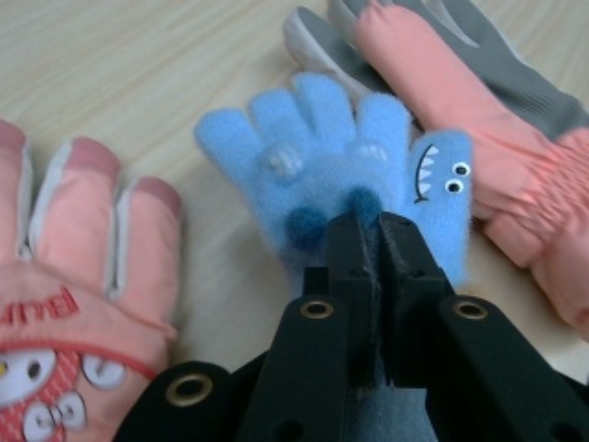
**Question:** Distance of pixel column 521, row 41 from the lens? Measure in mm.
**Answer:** 252

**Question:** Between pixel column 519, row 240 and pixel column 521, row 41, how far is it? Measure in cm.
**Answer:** 17.2

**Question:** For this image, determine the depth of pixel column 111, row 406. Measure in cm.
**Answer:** 11.9

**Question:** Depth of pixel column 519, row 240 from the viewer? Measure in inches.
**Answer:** 6.1

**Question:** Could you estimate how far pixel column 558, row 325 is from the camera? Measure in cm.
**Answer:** 16.3

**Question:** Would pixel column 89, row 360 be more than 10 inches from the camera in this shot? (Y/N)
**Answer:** N.

